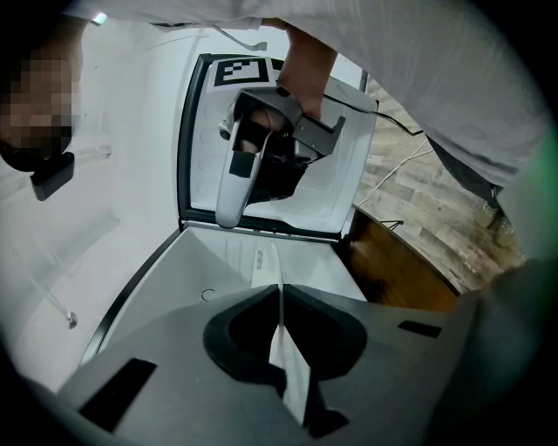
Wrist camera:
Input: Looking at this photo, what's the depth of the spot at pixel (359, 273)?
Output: 30.9 centimetres
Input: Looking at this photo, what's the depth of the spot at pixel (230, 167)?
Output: 10.6 centimetres
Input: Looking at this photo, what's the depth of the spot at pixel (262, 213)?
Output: 32.2 centimetres
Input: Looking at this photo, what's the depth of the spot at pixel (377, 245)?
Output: 27.1 centimetres
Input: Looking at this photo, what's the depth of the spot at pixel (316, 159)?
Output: 13.9 centimetres
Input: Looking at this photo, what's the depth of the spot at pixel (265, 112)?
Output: 10.3 centimetres
